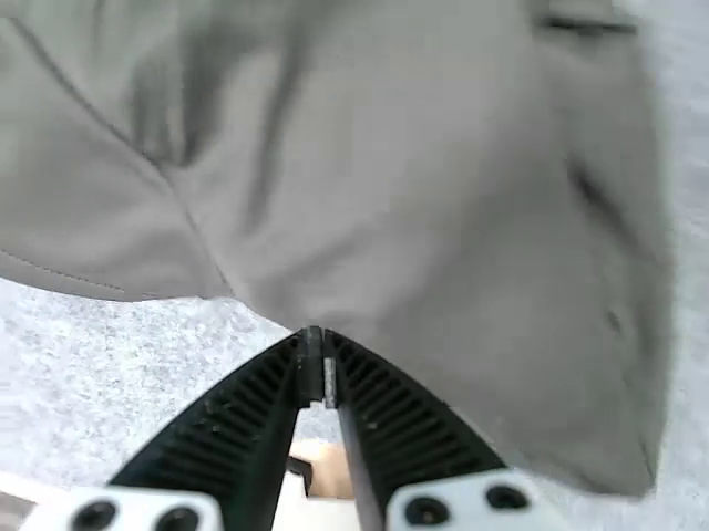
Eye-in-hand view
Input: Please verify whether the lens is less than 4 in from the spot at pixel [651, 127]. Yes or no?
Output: No
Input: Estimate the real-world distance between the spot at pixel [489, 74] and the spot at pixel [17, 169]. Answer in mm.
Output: It's about 185 mm.
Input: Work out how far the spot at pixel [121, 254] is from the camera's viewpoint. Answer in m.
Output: 0.186 m from the camera.
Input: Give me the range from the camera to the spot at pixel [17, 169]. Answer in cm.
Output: It's 20.5 cm away.
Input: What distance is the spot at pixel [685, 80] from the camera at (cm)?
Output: Somewhere near 19.1 cm.
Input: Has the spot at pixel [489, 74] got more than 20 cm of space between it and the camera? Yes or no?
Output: No
